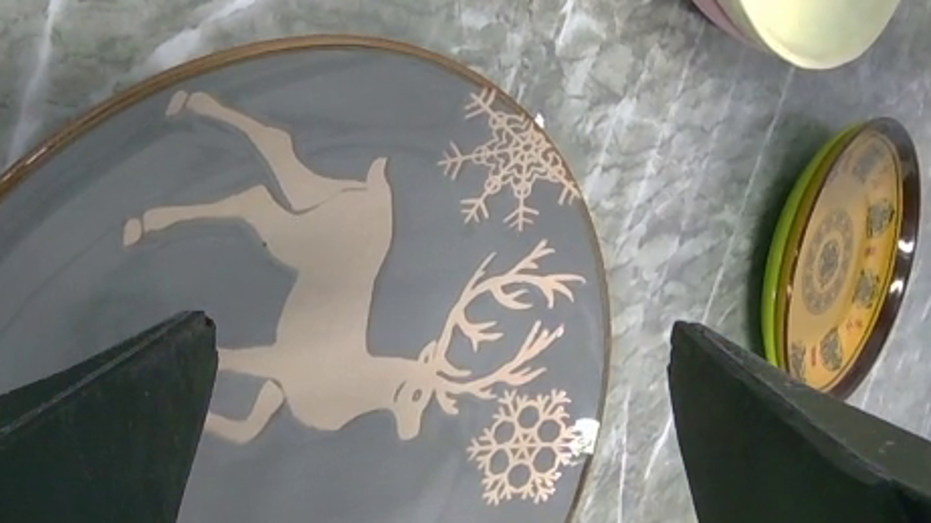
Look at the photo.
Measured from the fingertips, the dark grey plate near <346, 196> is 7 cm away.
To be in line with the dark gold-rimmed plate near <849, 241>, the fingertips should slide 20 cm right.
With respect to the gripper tips, the lateral displacement of the deer is 3 cm left.
For the fingertips to be even with the dark gold-rimmed plate near <849, 241>, the arm must advance 19 cm.
Counting only the direction the gripper points, the deer is ahead of the jaw tips by 5 cm.
